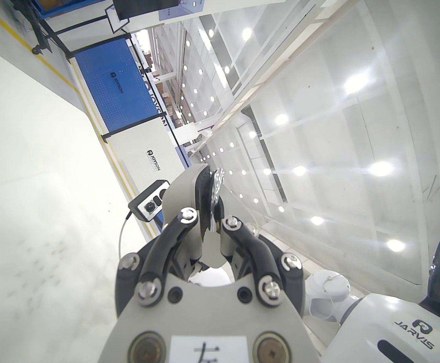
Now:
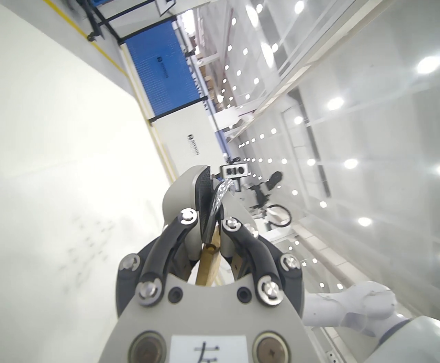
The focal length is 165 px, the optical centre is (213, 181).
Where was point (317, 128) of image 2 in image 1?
[268, 141]
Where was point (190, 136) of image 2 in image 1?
[149, 151]
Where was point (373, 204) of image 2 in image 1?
[322, 203]
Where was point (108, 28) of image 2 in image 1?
[56, 41]
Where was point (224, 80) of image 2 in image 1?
[181, 97]
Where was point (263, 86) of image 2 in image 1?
[219, 103]
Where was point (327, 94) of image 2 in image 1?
[274, 111]
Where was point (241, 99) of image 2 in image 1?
[199, 115]
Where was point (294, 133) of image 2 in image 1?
[250, 146]
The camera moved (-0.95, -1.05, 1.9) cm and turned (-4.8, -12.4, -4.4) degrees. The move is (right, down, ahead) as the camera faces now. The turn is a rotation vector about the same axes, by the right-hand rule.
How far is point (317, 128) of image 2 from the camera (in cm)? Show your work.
Match in image 1: (268, 141)
Lens distortion: small
Corrected for the turn = (268, 141) rotated by (4.8, 12.4, 4.4) degrees = (318, 127)
Shift in x = 318 − 317 = 1 px, too small to triangulate
Estimated depth ≈ 473.4 cm
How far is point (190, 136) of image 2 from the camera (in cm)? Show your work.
Match in image 1: (149, 151)
Lens distortion: small
Corrected for the turn = (149, 151) rotated by (4.8, 12.4, 4.4) degrees = (189, 135)
Shift in x = 189 − 190 = -1 px, too small to triangulate
Estimated depth ≈ 290.2 cm
